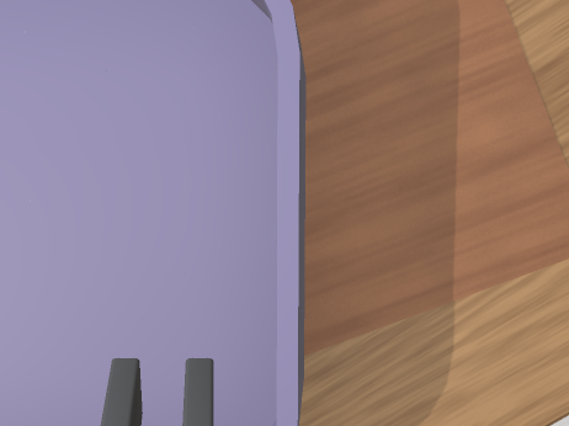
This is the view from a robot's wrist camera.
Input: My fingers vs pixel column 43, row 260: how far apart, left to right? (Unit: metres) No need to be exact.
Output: Estimate: 0.06 m to the left.
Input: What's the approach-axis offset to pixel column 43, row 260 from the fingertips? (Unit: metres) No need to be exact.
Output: 0.16 m along the approach axis.
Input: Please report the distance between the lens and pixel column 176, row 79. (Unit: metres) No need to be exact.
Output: Looks like 0.32 m.
